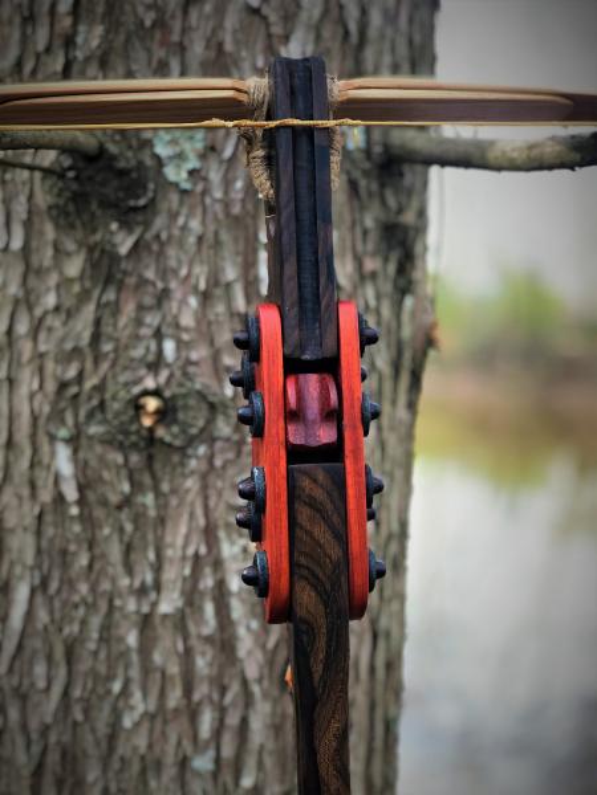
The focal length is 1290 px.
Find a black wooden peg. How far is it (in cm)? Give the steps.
Pixel: (258, 574)
Edges: (258, 550), (258, 595)
Apparent span = 595 - 550 = 45 px
True span ~ 2.6 cm
Distance = focal length * true span / apparent span = 1290 * 2.6 / 45 = 74.5 cm
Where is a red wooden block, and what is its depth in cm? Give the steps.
Pixel: (273, 465)
Edges: (268, 304), (279, 622)
Apparent span = sqrt((279 - 268)**2 + (622 - 304)**2) = 318 px
True span ~ 18.0 cm
Distance = focal length * true span / apparent span = 1290 * 18.0 / 318 = 73.0 cm
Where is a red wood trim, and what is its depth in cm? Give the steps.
Pixel: (354, 457)
Edges: (346, 301), (360, 616)
Apparent span = sqrt((360 - 346)**2 + (616 - 301)**2) = 315 px
True span ~ 18.1 cm
Distance = focal length * true span / apparent span = 1290 * 18.1 / 315 = 74.1 cm
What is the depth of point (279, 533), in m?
0.73
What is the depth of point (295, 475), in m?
0.73
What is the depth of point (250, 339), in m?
0.73
